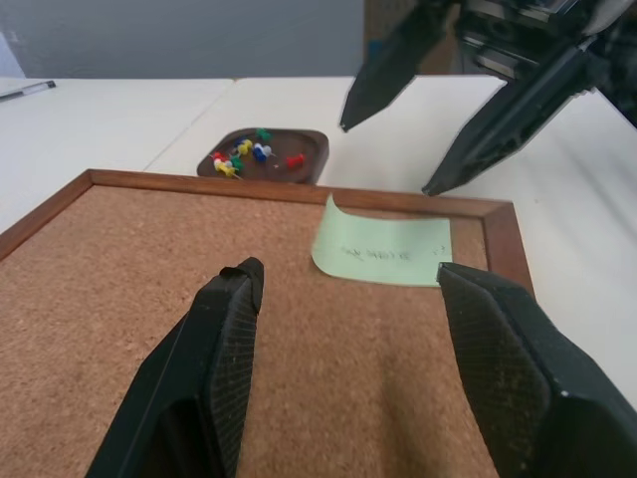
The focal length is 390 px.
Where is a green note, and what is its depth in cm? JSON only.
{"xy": [399, 253], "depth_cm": 20.0}
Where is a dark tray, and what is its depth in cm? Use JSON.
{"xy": [286, 143], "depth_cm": 31.5}
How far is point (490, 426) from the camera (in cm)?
7.5
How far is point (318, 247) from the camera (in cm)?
20.7
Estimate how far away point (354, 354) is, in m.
0.156
